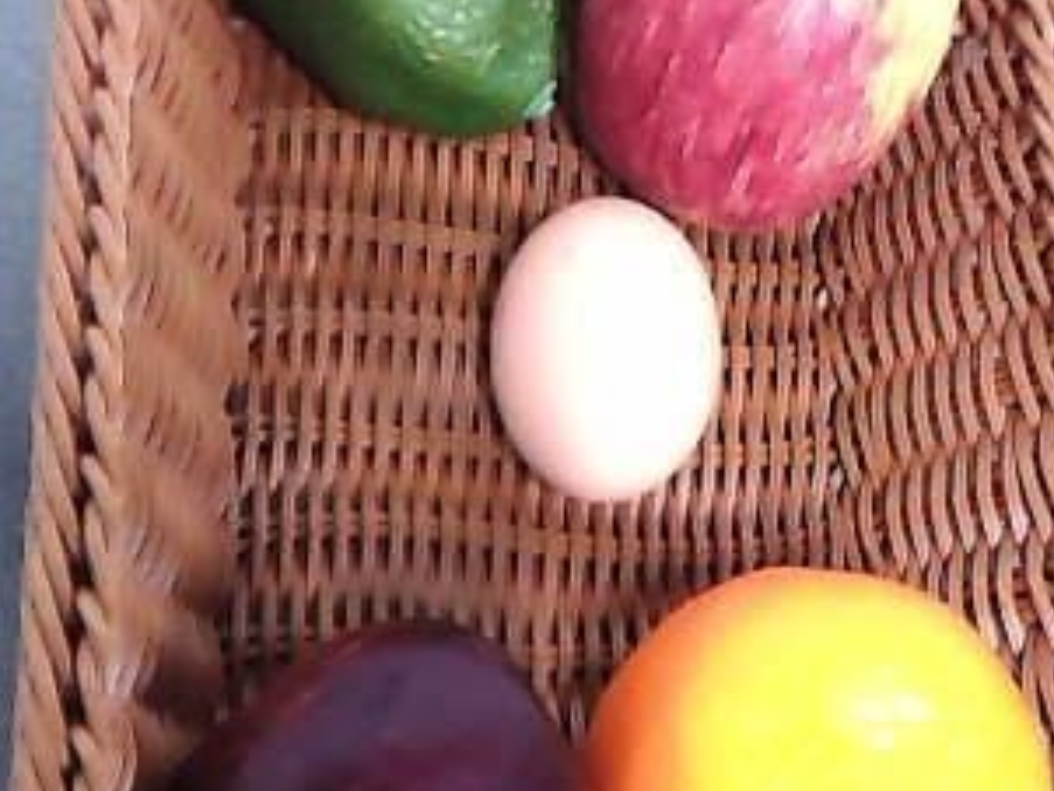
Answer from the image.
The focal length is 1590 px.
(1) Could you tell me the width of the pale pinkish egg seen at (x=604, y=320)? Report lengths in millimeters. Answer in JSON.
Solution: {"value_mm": 43}
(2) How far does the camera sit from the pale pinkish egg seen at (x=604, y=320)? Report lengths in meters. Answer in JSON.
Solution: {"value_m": 0.290}
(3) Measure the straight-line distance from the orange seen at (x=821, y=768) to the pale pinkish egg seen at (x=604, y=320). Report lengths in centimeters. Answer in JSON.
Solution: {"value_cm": 9.3}
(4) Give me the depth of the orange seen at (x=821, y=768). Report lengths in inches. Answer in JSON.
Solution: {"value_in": 9.8}
